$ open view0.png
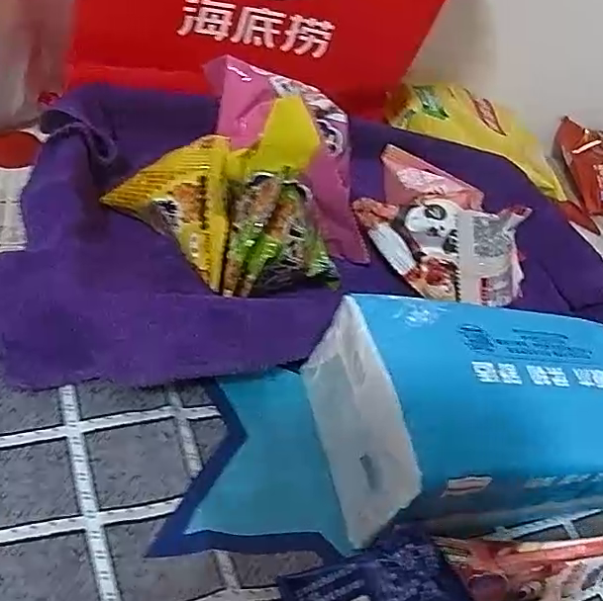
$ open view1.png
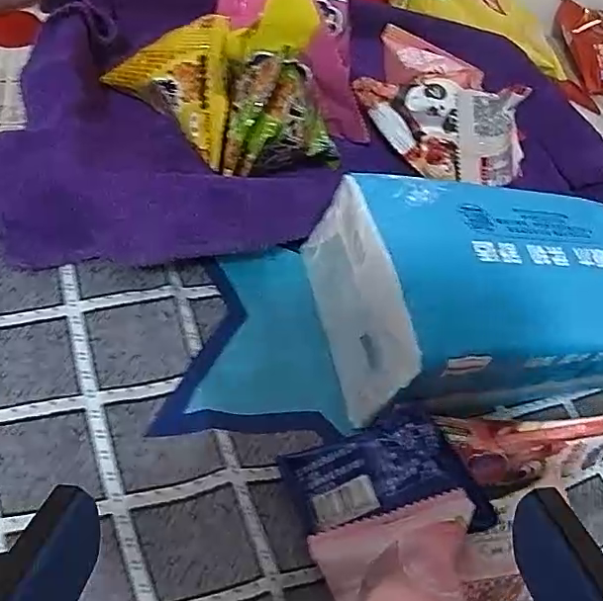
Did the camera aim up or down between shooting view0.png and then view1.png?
Down.

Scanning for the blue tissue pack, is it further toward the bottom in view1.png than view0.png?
No.

